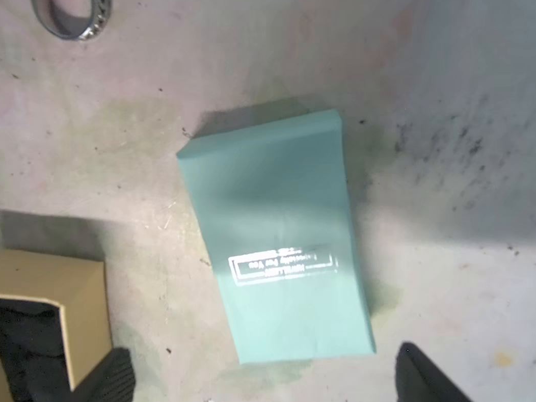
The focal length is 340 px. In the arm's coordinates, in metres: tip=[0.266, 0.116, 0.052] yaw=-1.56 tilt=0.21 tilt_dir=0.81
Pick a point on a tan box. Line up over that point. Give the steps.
Tan box: at (17, 274)
Where the gripper would land: (267, 298)
Error right in the image ≈ -0.098 m
Error up in the image ≈ -0.004 m
Image right, in the arm's axes = (cos(yaw), sin(yaw)) = (cos(-1.56), sin(-1.56)) = (0.011, -1.000)
Image up, in the arm's axes = (-sin(yaw), cos(yaw)) = (1.000, 0.011)
Move = error right × image right + error up × image up = -0.098 × (0.011, -1.000) + (-0.004) × (1.000, 0.011) = (-0.005, 0.098) m
New position = tip + move = (0.266, 0.116) + (-0.005, 0.098) = (0.261, 0.214) m
Distance to move = √((-0.005)² + 0.098²) = 0.098 m
Already lined up (within 0.02 m)? 0.098 ≥ 0.02, so no
